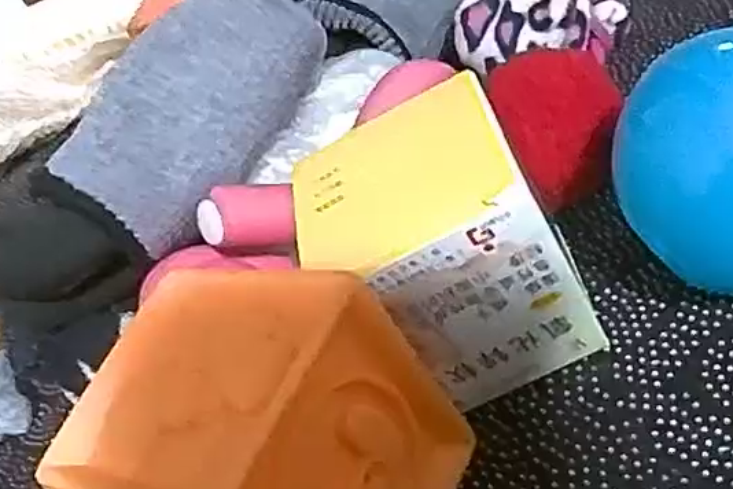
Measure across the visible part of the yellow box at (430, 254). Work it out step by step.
Real size ≈ 6.4 cm
Edges: (363, 125), (504, 395)
Size in pixels = √((504 - 363)² + (395 - 125)²) = 305 px
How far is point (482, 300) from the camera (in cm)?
16.0
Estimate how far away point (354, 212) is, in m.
0.159
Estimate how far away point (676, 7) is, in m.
0.272
